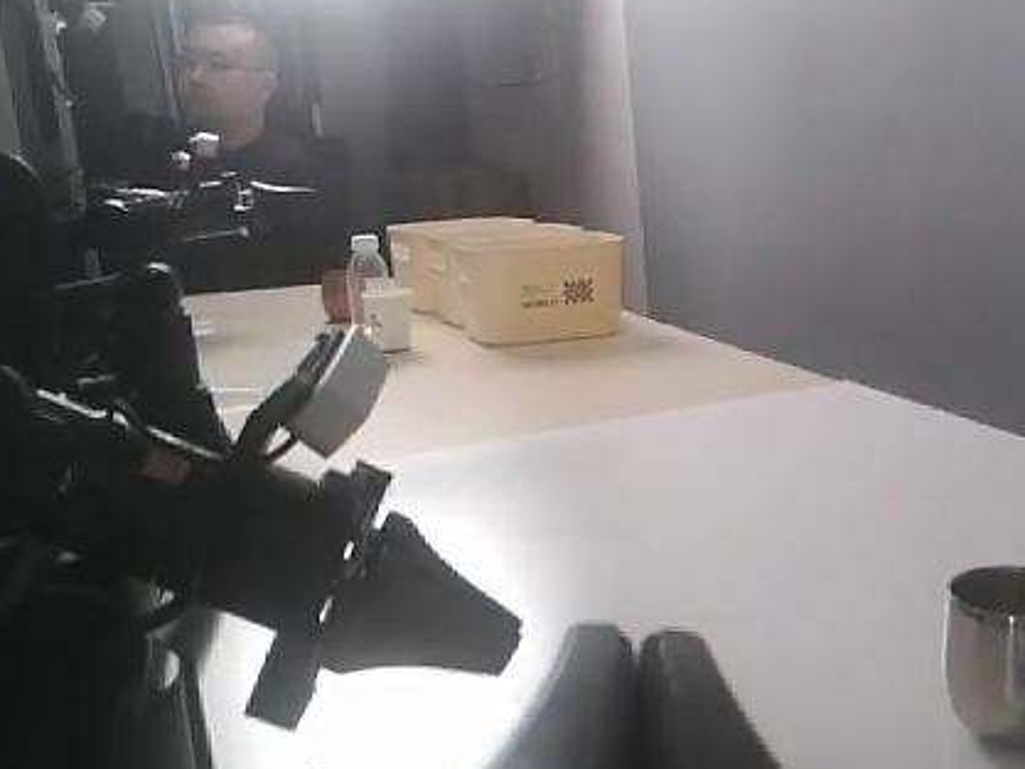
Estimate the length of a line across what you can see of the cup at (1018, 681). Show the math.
Real span ≈ 8.9 cm
Opposite edges: (1018, 568), (1018, 745)
Span in pixels = 745 - 568 = 177 px
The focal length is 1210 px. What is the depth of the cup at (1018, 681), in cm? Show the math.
Depth = focal length · real span / span in pixels = 1210 · 8.9 / 177 = 60.8 cm
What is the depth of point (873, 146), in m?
1.806
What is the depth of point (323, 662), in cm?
48.6
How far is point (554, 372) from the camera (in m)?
1.609
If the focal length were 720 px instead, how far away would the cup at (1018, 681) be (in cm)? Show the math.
Depth = focal length · real span / span in pixels = 720 · 8.9 / 177 = 36.2 cm
